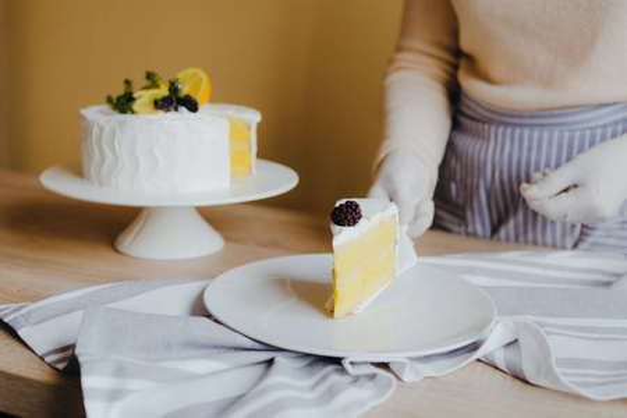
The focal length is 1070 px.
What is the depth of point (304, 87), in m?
1.672
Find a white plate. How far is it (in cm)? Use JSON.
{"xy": [362, 335], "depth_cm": 90.1}
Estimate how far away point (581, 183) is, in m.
1.110
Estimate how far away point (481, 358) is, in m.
0.903
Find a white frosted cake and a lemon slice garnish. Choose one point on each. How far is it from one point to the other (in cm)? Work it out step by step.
White frosted cake: at (167, 138), depth ≈ 112.3 cm
Lemon slice garnish: at (195, 84), depth ≈ 125.8 cm
Offset across the image ≈ 7.4 cm
Depth offset = 125.8 - 112.3 = 13.5 cm
Straight-line distance = √(offset across the image² + depth offset²) = √(7.4² + 13.5²) = 15.4 cm
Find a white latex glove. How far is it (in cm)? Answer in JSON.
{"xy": [406, 190], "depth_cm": 113.7}
